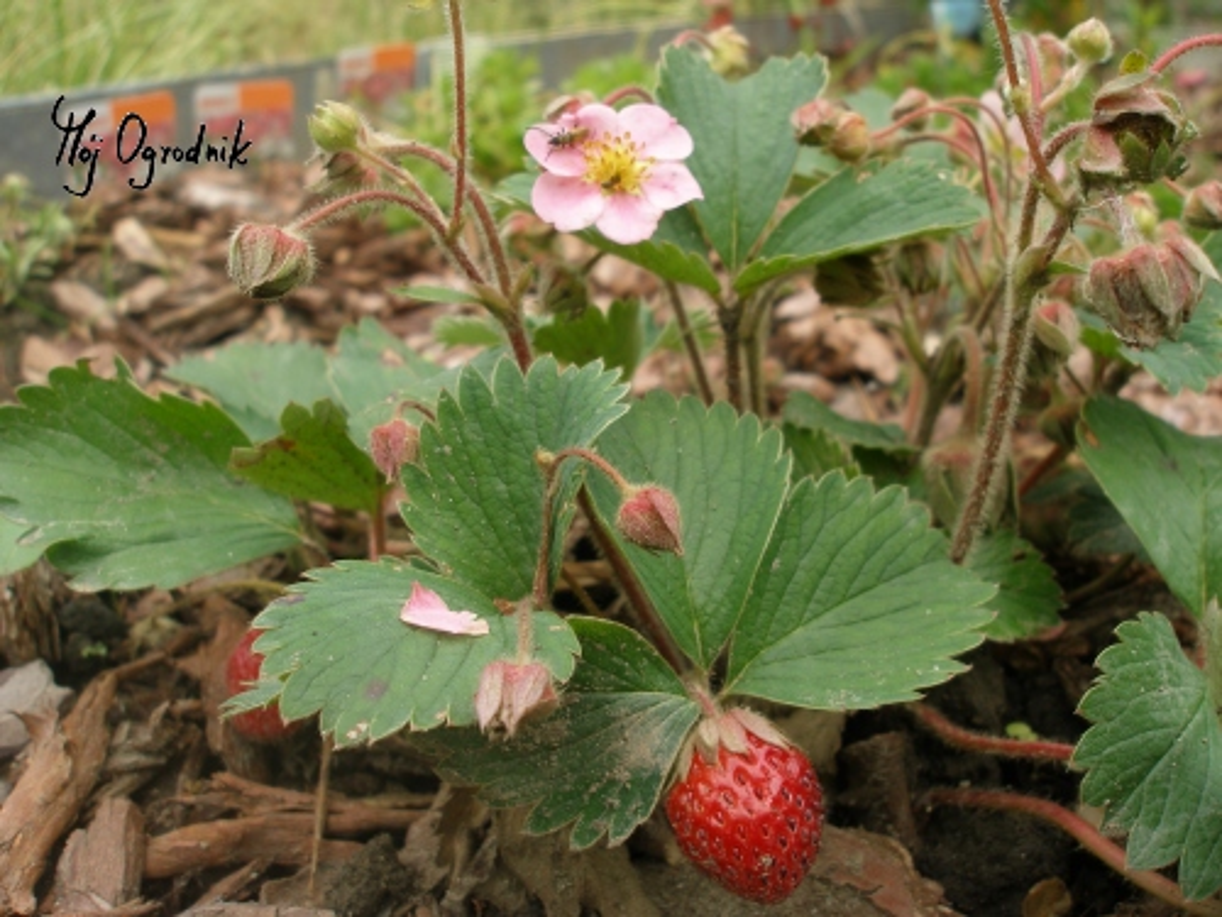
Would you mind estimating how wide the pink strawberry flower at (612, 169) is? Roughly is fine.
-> 3 cm
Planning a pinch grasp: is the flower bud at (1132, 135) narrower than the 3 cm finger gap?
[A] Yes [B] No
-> A
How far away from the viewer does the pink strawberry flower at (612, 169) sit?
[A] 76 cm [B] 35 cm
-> B
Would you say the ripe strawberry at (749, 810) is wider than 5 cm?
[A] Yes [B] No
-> B
